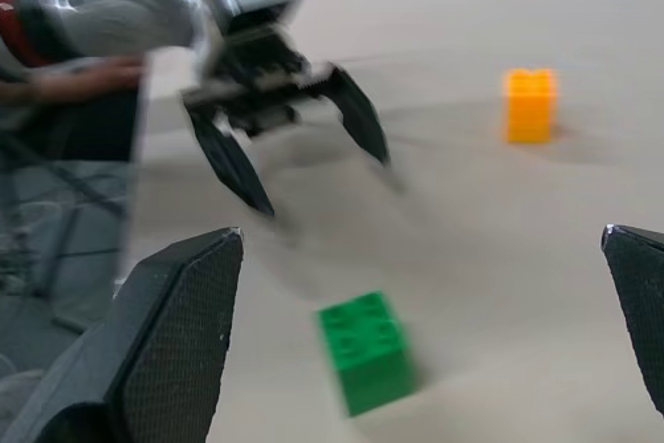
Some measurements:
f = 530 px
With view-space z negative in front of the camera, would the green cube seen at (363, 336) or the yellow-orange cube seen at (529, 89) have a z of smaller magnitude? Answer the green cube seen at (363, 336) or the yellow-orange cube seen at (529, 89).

The green cube

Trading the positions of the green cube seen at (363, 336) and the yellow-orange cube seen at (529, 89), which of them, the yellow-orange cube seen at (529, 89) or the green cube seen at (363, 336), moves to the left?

The yellow-orange cube

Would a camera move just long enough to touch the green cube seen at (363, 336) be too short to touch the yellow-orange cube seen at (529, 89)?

Yes

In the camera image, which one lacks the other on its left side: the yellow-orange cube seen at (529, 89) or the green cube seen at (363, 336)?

The green cube

